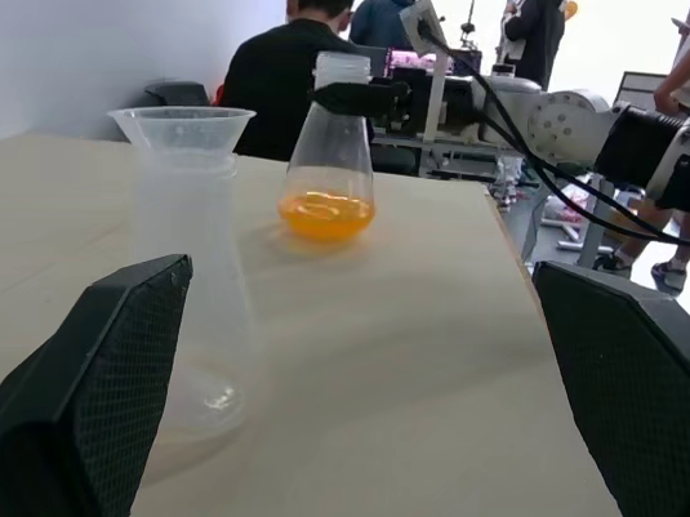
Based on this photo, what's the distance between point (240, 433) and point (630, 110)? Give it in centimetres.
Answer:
about 33.6 centimetres
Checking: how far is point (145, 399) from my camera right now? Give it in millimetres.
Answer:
about 77 millimetres
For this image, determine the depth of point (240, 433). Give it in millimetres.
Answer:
about 244 millimetres
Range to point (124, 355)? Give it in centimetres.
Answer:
about 6.8 centimetres
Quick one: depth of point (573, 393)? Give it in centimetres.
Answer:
about 8.9 centimetres
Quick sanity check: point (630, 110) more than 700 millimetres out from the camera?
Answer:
no
